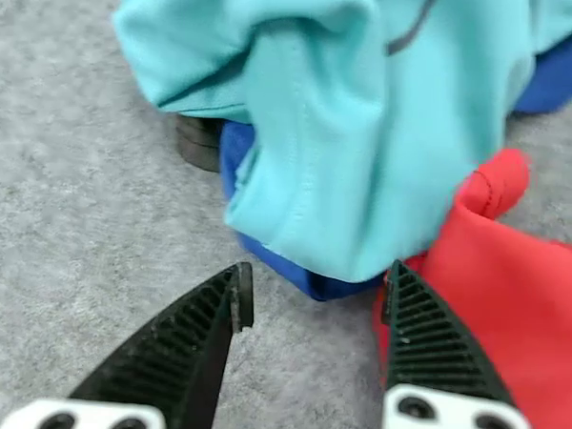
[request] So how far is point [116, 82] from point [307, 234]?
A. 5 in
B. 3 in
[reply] A
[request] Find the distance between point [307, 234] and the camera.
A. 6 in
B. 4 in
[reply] A
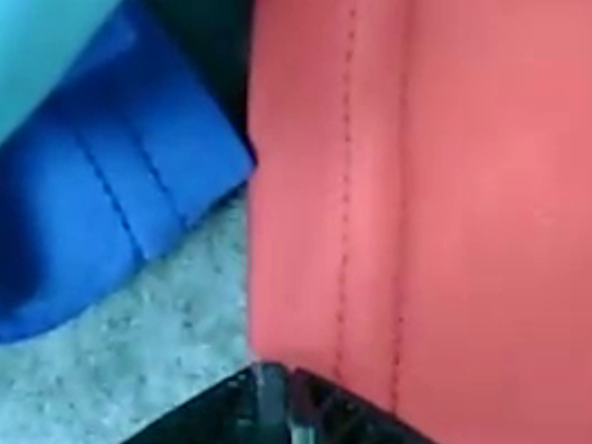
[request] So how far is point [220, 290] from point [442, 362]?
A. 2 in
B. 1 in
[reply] B
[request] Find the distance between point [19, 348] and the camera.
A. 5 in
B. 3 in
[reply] A
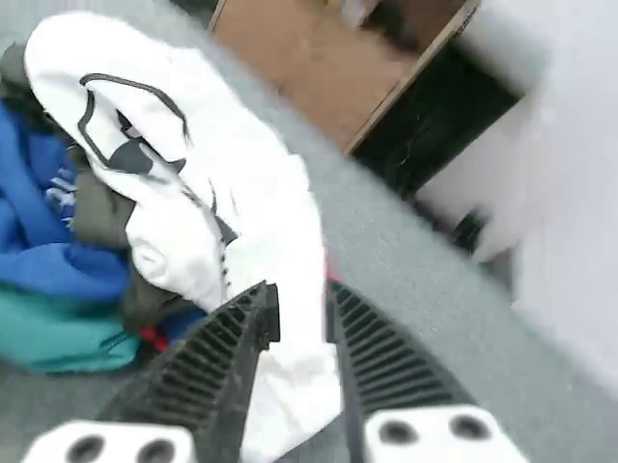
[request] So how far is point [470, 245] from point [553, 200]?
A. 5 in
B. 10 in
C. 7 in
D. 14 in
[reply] D
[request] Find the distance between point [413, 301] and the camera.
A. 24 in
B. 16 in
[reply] B
